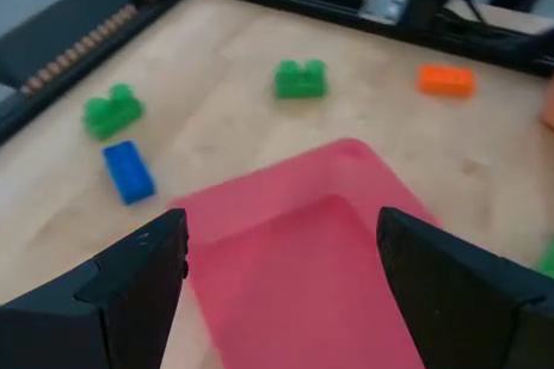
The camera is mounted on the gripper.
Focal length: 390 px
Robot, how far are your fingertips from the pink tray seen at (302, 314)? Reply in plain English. Around 220 millimetres, I'd say.
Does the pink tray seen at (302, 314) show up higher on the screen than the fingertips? No.
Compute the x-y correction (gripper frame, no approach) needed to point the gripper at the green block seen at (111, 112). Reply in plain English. Go 156 millimetres to the left and 34 millimetres down.
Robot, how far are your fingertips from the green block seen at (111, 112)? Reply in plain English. Around 353 millimetres, I'd say.
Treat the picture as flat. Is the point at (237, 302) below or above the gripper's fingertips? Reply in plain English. The point at (237, 302) appears below the gripper's fingertips in the picture.
